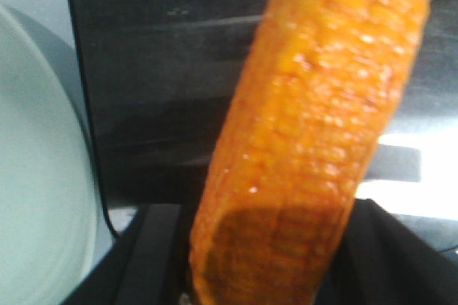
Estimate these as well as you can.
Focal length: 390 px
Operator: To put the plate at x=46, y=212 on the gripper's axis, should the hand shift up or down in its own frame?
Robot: Down
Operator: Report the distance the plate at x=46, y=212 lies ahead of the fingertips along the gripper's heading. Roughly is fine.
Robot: Roughly 0.05m
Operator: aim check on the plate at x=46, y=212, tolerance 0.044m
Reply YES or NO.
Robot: NO
